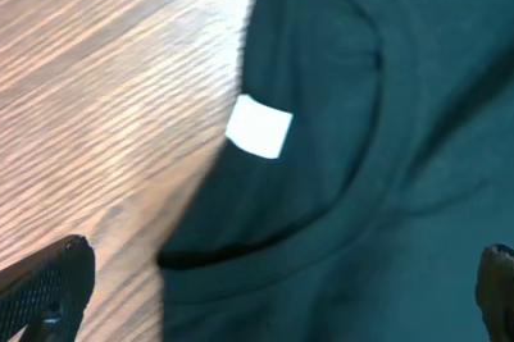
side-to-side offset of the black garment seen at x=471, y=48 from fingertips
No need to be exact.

0.11 m right to line up with the black garment seen at x=471, y=48.

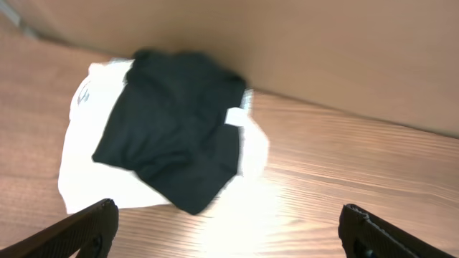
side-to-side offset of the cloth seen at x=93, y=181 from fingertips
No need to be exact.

0.19 m left to line up with the cloth seen at x=93, y=181.

